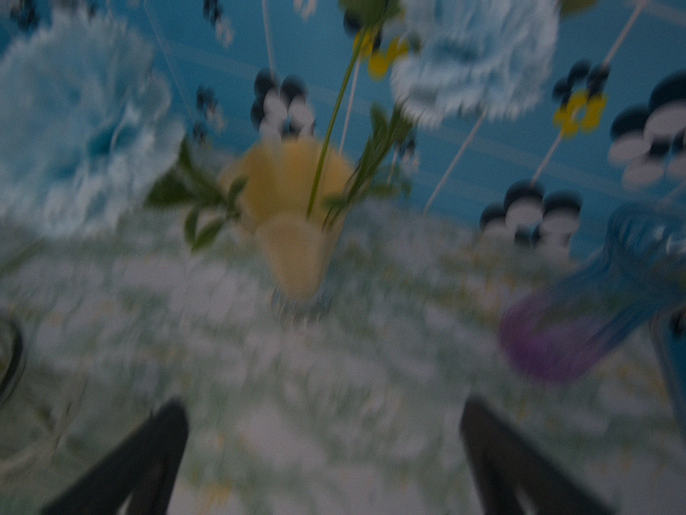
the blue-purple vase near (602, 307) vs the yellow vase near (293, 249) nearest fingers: the yellow vase
